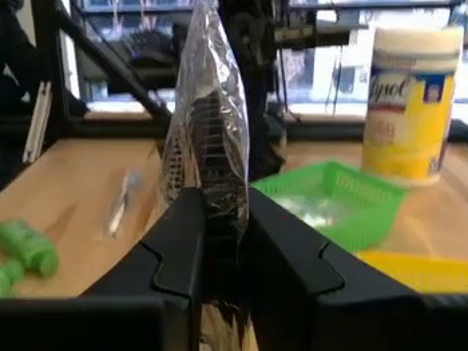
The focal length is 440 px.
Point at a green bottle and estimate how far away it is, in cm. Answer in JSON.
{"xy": [22, 241], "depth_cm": 45.1}
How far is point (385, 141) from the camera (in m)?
0.587
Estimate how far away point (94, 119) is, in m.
0.857
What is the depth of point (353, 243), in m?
0.450
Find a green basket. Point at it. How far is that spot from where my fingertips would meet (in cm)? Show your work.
Where the fingertips would meet: pixel (226, 204), depth ≈ 10.9 cm
Green basket: pixel (340, 189), depth ≈ 53.4 cm
Forward = object depth - fingertip depth = 53.4 - 10.9 = 42.5 cm
Right of the fingertips ≈ 18.0 cm
Down from the fingertips ≈ 5.4 cm
Distance = √(forward² + right² + down²) = √(42.5² + 18.0² + 5.4²) = 46.5 cm
